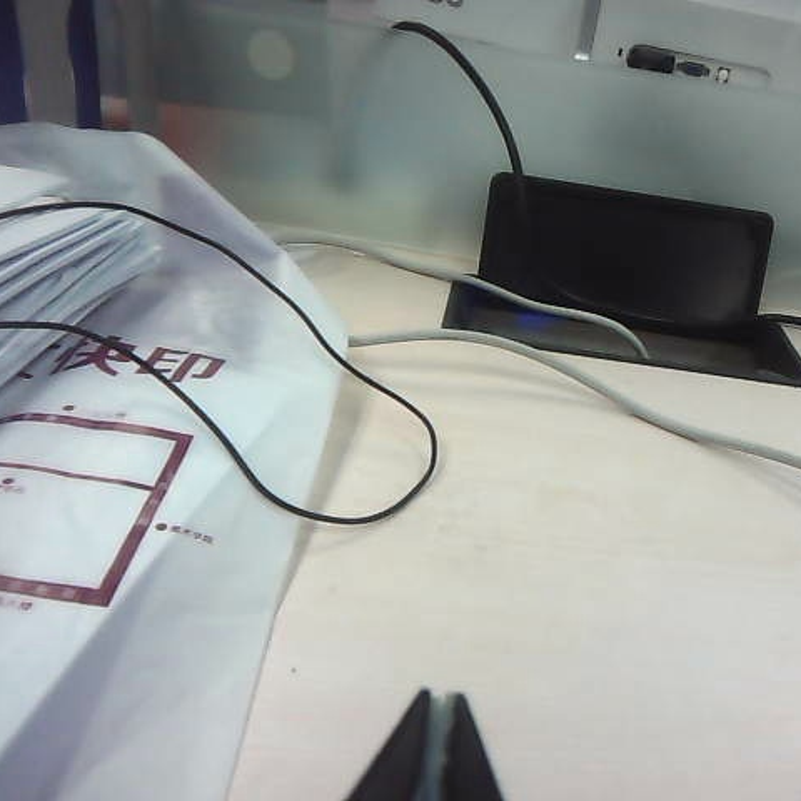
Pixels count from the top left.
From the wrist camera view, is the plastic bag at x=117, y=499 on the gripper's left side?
yes
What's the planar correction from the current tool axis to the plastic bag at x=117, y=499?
left: 14.4 cm / down: 9.5 cm
